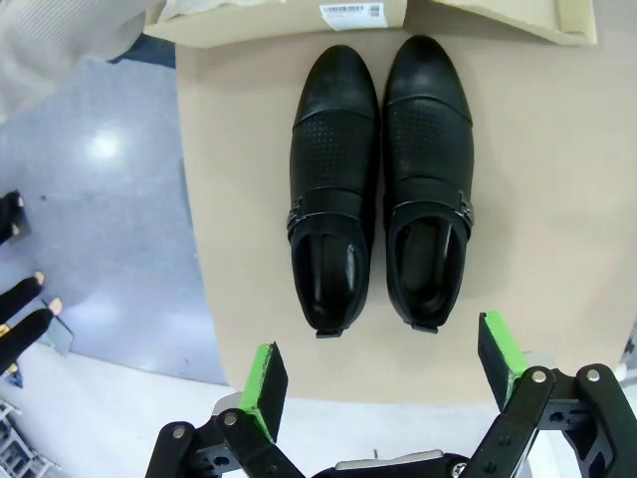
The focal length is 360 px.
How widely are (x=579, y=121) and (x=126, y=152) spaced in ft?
5.18

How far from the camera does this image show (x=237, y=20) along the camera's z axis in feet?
0.85

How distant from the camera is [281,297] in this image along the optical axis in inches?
17.12

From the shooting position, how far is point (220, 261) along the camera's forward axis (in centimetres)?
43.4

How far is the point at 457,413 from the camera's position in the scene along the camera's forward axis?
5.222 feet

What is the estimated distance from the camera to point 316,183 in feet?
1.00

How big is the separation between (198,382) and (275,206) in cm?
169.2

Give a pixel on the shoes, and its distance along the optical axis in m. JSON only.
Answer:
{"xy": [426, 149], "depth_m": 0.291}

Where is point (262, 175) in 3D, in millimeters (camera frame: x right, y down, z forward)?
(-64, -75, 388)

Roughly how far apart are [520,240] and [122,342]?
2055 mm

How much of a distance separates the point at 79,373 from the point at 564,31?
9.323 ft

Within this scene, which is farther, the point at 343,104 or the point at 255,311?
the point at 255,311

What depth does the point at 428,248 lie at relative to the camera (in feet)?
0.99

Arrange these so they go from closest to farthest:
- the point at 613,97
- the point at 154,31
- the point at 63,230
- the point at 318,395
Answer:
the point at 154,31, the point at 613,97, the point at 318,395, the point at 63,230

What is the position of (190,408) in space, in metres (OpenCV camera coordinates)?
(-0.754, 0.953, 1.863)

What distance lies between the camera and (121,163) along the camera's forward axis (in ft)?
4.62

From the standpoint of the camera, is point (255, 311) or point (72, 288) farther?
point (72, 288)

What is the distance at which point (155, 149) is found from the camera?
4.459 feet
